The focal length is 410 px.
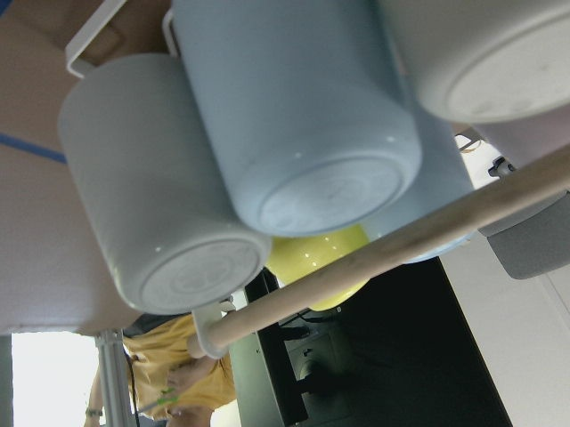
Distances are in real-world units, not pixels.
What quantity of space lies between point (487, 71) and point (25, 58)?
0.792 feet

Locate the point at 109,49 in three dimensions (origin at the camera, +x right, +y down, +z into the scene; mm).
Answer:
(-102, -95, 239)

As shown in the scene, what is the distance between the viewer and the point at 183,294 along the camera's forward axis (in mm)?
153

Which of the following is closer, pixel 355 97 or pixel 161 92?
pixel 355 97

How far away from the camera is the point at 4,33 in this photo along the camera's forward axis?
21.5 cm

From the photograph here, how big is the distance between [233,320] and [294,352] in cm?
54.7

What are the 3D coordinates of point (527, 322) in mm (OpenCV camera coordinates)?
(1180, 540, 2006)

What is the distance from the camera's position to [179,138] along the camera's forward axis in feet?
0.457

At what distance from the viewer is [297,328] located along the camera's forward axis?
0.702 m

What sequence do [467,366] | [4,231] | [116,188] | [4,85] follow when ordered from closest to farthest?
[116,188] < [4,85] < [4,231] < [467,366]

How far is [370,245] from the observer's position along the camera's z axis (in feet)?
0.539

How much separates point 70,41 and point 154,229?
0.160 metres

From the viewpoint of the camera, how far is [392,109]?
0.107 meters

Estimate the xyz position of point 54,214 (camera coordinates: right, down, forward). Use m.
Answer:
(-0.209, 0.002, 0.371)

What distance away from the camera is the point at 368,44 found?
0.104 metres

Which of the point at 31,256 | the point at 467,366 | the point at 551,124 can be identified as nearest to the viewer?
the point at 551,124

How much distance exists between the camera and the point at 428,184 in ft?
0.650

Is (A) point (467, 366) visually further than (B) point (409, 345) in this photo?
No

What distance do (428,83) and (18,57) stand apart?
0.231 meters

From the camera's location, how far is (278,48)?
103mm

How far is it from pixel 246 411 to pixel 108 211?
0.784 metres

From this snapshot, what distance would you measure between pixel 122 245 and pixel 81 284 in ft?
1.470

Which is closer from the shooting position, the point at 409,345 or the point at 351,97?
the point at 351,97
